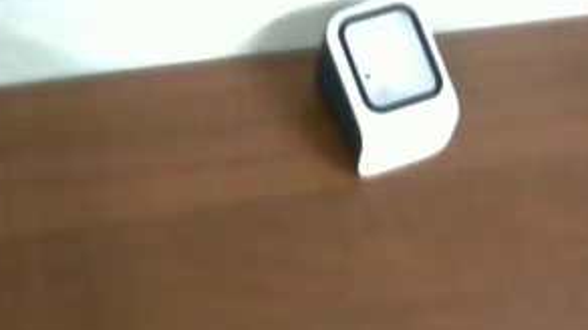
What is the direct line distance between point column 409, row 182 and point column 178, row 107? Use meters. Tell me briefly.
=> distance from point column 409, row 182 to point column 178, row 107 is roughly 0.217 meters
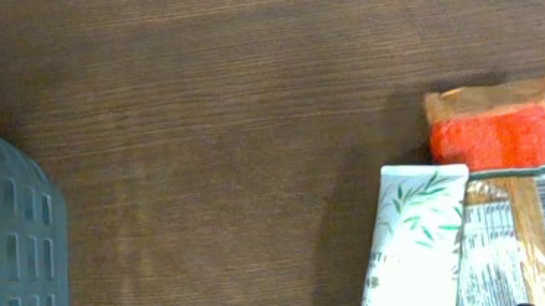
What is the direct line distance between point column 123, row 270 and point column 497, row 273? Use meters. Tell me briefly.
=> distance from point column 123, row 270 to point column 497, row 273 is roughly 0.266 meters
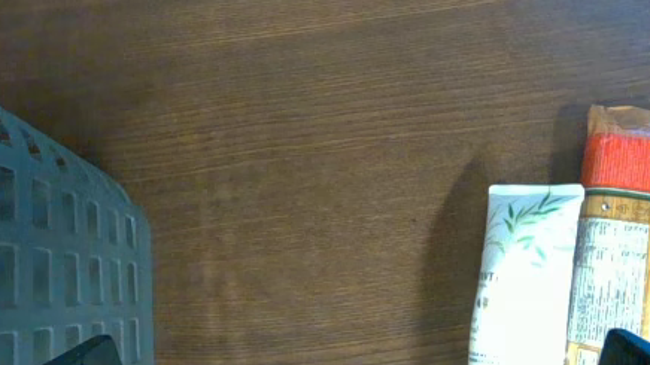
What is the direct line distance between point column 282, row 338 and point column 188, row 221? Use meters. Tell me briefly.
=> distance from point column 282, row 338 to point column 188, row 221 is roughly 0.118 meters
